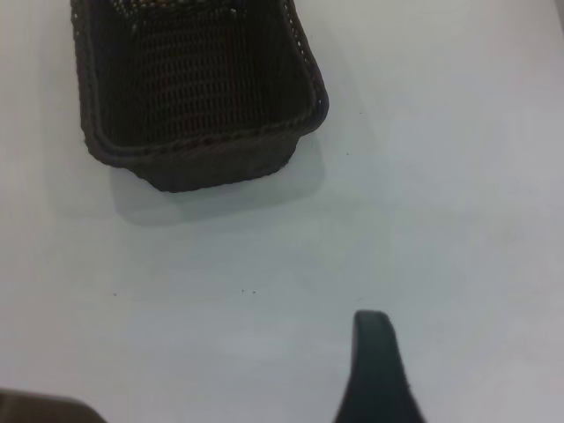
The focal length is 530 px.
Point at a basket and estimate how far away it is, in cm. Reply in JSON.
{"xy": [203, 92], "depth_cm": 55.2}
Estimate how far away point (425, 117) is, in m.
0.571
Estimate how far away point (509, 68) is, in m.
0.613
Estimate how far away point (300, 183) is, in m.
0.522
